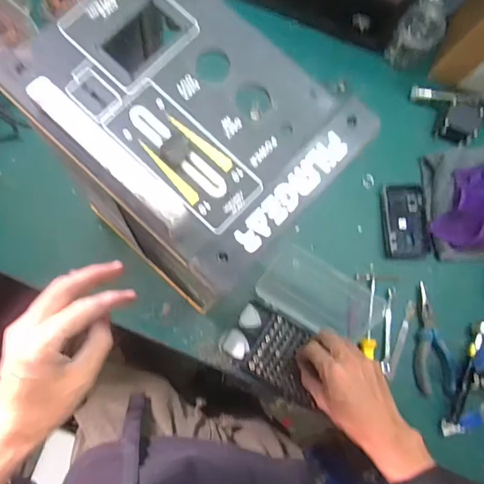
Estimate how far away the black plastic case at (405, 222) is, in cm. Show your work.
Edges: (402, 184), (408, 260)
Physical size parallel to the image plane ≈ 11.7 cm
Size in the image = √((408 − 402)² + (260 − 184)²) = 76 px
Focal length ≈ 400 px
Depth = focal length × physical size / size in the image = 400 × 11.7 / 76 = 61.6 cm
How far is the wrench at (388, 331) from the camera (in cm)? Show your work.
Edges: (389, 287), (386, 375)
Physical size parallel to the image plane ≈ 13.4 cm
Size in the image = √((389 − 386)² + (375 − 287)²) = 88 px
Depth = focal length × physical size / size in the image = 400 × 13.4 / 88 = 60.9 cm
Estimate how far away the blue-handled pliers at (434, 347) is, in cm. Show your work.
Edges: (421, 281), (429, 397)
Physical size parallel to the image plane ≈ 16.7 cm
Size in the image = √((429 − 421)² + (397 − 281)²) = 116 px
Depth = focal length × physical size / size in the image = 400 × 16.7 / 116 = 57.6 cm
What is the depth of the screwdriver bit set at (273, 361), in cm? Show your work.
Edges: (222, 349), (313, 404)
Physical size parallel to the image plane ≈ 15.1 cm
Size in the image = √((313 − 222)² + (404 − 349)²) = 106 px
Depth = focal length × physical size / size in the image = 400 × 15.1 / 106 = 57.0 cm
